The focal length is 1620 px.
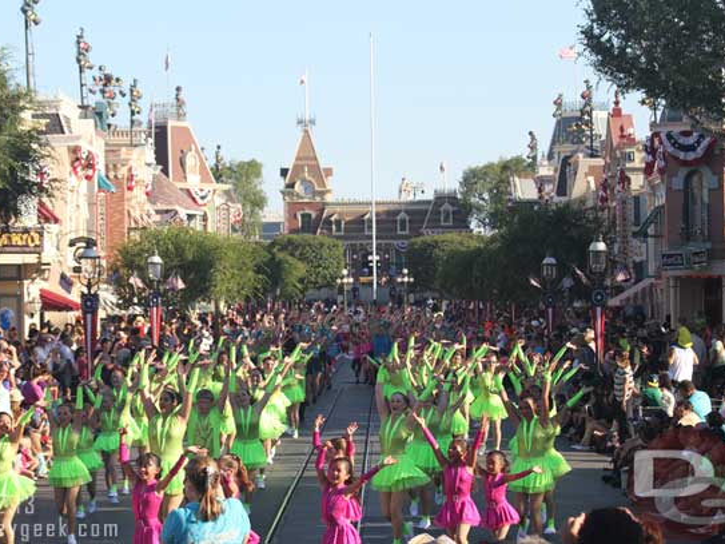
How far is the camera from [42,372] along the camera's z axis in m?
23.0

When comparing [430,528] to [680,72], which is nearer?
[430,528]

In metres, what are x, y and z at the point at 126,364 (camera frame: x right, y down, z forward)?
(-4.16, 1.62, 28.56)

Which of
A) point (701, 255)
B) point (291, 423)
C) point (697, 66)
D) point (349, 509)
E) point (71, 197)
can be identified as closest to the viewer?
point (349, 509)

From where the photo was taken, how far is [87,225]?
62513mm

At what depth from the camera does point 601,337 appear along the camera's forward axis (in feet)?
101

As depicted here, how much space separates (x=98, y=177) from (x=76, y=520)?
156 ft

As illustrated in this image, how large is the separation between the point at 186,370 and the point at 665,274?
23.4m

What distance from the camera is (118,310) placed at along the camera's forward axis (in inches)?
2346

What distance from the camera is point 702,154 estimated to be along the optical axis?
4126 cm

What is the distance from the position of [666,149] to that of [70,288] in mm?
22409

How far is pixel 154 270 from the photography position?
36246 mm

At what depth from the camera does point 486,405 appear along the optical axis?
76.5 ft

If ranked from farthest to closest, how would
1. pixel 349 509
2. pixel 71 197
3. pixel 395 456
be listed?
pixel 71 197 > pixel 395 456 > pixel 349 509

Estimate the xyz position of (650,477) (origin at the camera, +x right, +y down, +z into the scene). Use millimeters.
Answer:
(2806, 2000, 15819)

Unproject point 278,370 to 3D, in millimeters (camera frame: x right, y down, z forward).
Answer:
(-1076, 1264, 20758)

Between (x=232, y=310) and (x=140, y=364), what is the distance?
52.6 meters

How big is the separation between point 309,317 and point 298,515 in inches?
1259

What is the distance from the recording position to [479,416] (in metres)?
23.7

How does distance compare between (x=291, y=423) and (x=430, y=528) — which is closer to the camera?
(x=430, y=528)

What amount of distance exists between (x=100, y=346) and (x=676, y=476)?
56.7 ft

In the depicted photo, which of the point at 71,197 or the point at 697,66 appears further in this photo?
the point at 71,197

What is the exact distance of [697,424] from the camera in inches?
651
